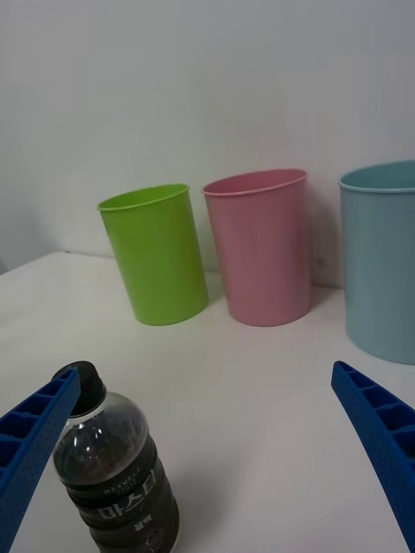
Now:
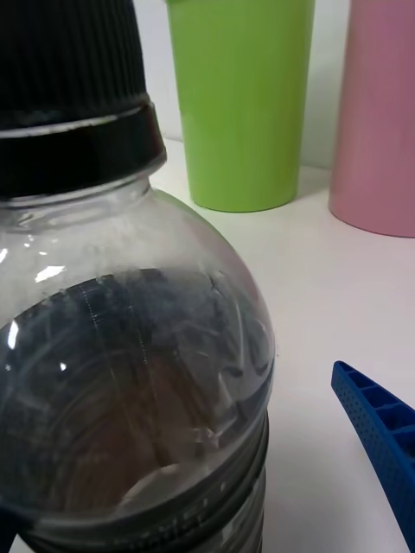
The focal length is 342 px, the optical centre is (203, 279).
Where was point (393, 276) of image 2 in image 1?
[261, 357]
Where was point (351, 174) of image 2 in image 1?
[232, 292]
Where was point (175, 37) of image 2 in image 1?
[107, 227]
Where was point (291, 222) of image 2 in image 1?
[203, 326]
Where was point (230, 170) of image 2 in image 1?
[157, 299]
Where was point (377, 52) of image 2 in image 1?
[223, 232]
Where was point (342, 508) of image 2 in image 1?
[220, 494]
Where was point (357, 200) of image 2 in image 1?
[239, 307]
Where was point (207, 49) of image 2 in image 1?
[128, 235]
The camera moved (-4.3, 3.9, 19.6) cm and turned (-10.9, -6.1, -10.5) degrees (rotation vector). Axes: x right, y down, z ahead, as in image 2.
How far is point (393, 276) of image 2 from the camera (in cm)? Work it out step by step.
Same point in image 1: (261, 357)
Lens distortion: small
Without the rotation = (261, 357) rotated by (10.9, 6.1, 10.5) degrees = (288, 304)
Parallax in x = 288 - 393 = -105 px
Pixels from centre = 288 - 203 = 85 px
Depth = (focal length × move right - pixels from centre × move ahead) / parallax = (342 × (-4.3) - 85 × 19.6) / (-105) = (-1470.6 - 1666) / (-105) = -3136.6 / (-105) = 29.9 cm
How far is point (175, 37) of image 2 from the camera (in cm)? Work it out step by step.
Same point in image 1: (107, 227)
Lens distortion: too large to triangulate
Depth by eye ≈ 34.8 cm
